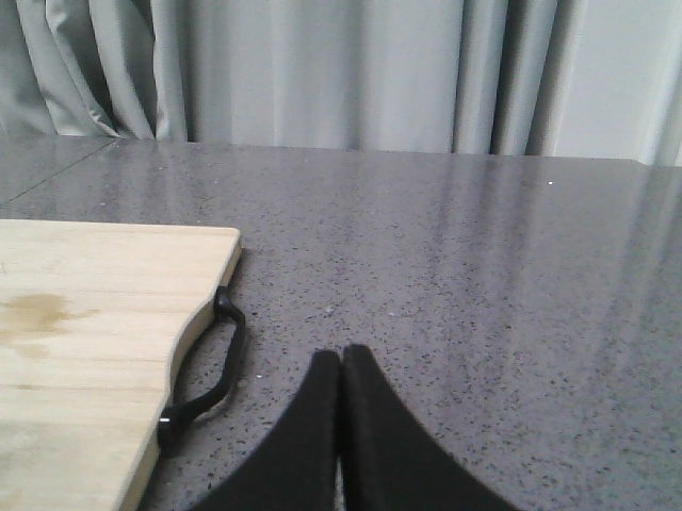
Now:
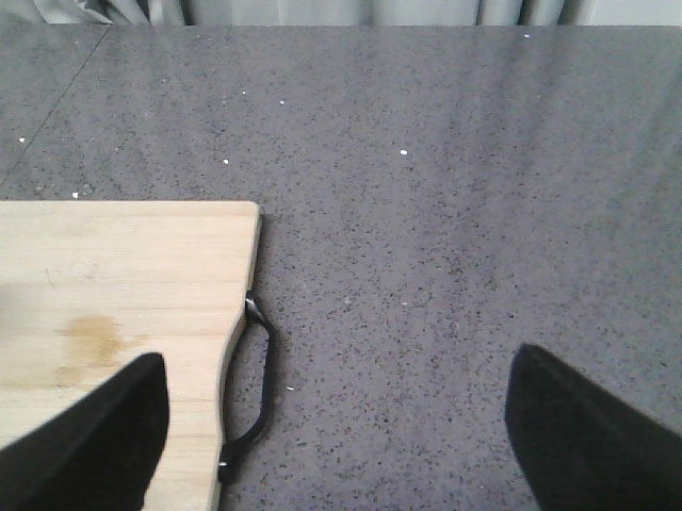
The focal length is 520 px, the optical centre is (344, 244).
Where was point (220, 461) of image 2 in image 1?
[161, 416]
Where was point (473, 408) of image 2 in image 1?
[474, 397]
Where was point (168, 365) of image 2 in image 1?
[118, 333]
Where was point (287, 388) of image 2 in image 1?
[254, 374]
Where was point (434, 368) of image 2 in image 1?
[426, 363]
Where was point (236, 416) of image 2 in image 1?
[189, 396]
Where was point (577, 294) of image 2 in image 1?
[576, 313]
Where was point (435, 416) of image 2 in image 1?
[429, 403]
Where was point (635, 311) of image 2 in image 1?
[642, 327]
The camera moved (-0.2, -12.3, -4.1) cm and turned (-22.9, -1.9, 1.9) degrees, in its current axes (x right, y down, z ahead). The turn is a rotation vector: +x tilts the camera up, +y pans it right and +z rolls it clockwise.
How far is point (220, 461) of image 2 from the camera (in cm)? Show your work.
In image 1: (161, 416)
Lens distortion: small
With the camera's turn undone = (161, 416) rotated by (22.9, 1.9, -1.9) degrees = (191, 207)
Disparity in y = 207 − 461 = -254 px
Pixels from centre = 207 − 244 = -37 px
Depth = (focal length × move down − pixels from centre × move ahead) / disparity = (520 × (-12.3) − (-37) × (-4.1)) / (-254) = (-6396 − 151.7) / (-254) = -6547.7 / (-254) = 25.8 cm
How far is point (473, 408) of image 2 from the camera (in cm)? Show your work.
In image 1: (474, 397)
Lens distortion: small
With the camera's turn undone = (474, 397) rotated by (22.9, 1.9, -1.9) degrees = (490, 181)
Disparity in y = 181 − 408 = -227 px
Pixels from centre = 181 − 244 = -63 px
Depth = (focal length × move down − pixels from centre × move ahead) / disparity = (520 × (-12.3) − (-63) × (-4.1)) / (-227) = (-6396 − 258.3) / (-227) = -6654.3 / (-227) = 29.3 cm
